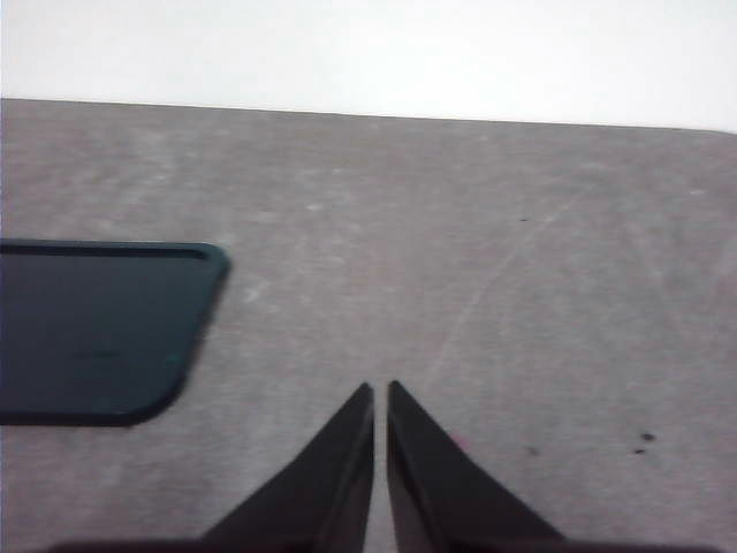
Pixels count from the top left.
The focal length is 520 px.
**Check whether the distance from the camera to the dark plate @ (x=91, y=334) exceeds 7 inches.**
Yes.

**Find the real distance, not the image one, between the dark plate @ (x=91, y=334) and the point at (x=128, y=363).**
About 1.5 inches.

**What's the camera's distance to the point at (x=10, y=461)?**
About 9.2 inches.

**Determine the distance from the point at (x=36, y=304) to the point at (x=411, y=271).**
About 9.6 inches.

